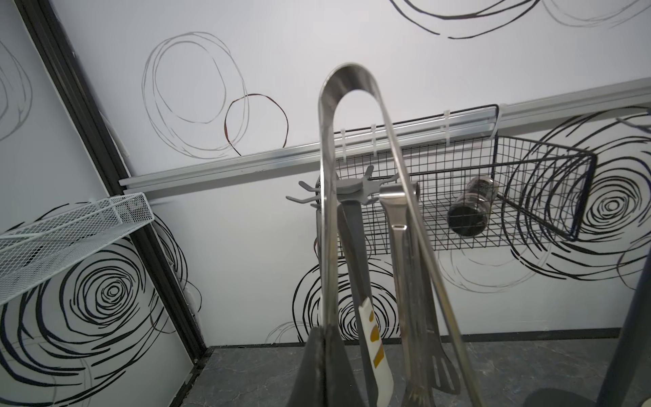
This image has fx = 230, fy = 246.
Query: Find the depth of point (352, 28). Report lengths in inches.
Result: 13.6
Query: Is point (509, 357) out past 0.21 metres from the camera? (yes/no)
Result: yes
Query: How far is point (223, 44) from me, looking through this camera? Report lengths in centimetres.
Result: 37.4
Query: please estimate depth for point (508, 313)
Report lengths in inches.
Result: 19.1
